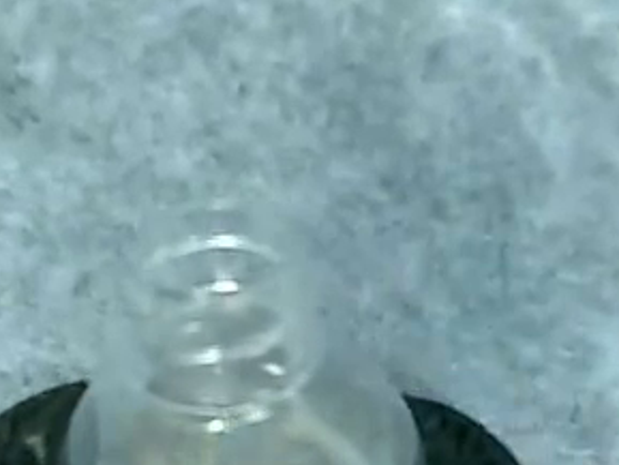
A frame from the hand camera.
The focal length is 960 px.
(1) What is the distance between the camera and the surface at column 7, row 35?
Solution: Roughly 11.0 cm
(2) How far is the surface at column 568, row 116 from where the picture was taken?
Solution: Roughly 10.2 cm
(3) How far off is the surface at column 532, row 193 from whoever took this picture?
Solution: Roughly 10.7 cm
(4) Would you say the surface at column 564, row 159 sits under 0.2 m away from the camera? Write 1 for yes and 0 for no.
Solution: 1
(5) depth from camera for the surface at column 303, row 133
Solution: Roughly 10.9 cm
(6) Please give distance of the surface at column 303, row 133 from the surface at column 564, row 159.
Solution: Roughly 2.8 cm
